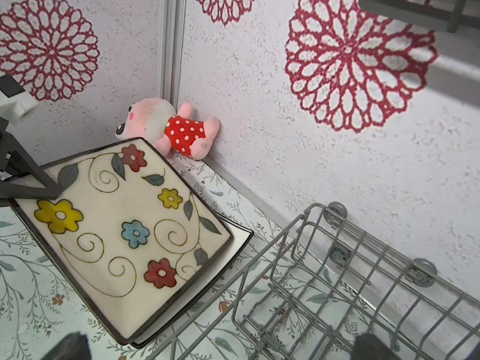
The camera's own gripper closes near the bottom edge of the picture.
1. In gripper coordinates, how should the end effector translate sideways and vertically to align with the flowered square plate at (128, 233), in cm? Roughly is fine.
left 11 centimetres, down 14 centimetres
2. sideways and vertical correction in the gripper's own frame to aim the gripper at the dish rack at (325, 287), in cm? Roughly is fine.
right 15 centimetres, down 25 centimetres
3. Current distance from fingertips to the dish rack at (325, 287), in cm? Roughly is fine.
about 40 centimetres
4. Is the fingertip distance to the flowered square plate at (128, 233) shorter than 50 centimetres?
yes
